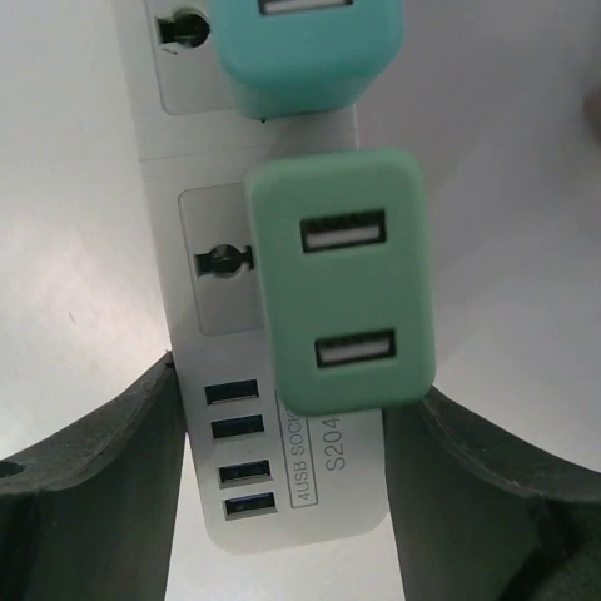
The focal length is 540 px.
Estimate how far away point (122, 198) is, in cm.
15.4
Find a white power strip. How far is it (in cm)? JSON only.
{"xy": [293, 488], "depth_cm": 13.6}
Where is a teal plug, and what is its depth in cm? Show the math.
Pixel: (304, 49)
Opposite edges: (219, 59), (391, 59)
Size in pixels = 391 - 219 = 172 px
Physical size ≈ 2.5 cm
Distance from the camera = focal length × physical size / size in pixels = 540 × 2.5 / 172 = 7.8 cm
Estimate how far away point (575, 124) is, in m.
0.15
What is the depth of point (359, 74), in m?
0.08
